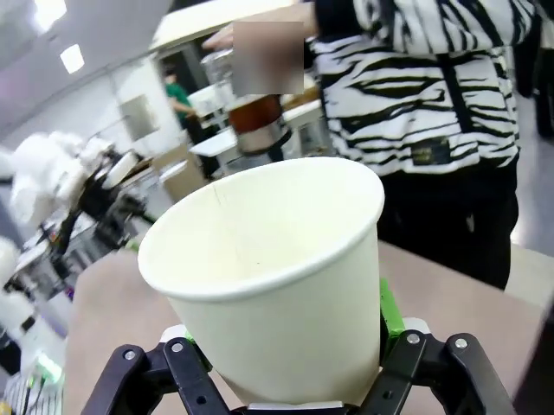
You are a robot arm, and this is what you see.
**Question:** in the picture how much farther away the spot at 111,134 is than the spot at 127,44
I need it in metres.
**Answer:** 1.25 metres

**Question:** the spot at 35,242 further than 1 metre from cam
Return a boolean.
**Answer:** true

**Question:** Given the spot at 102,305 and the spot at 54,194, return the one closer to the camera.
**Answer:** the spot at 54,194

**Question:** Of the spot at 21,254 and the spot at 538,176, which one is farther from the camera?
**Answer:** the spot at 21,254

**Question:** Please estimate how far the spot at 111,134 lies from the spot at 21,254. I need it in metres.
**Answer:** 4.23 metres

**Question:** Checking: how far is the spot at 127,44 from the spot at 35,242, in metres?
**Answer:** 3.80 metres

